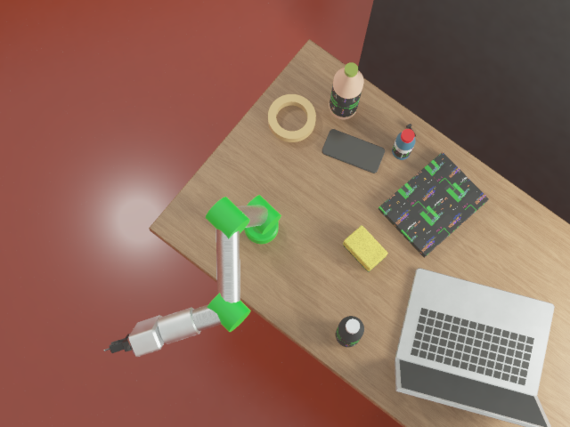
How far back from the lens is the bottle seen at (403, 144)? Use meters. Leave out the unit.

2.24

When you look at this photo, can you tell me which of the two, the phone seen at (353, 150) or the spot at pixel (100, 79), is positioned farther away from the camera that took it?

spot at pixel (100, 79)

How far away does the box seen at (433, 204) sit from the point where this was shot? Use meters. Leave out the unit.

2.27

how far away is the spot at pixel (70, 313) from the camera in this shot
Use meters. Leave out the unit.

3.15

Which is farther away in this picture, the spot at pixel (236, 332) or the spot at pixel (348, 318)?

spot at pixel (236, 332)

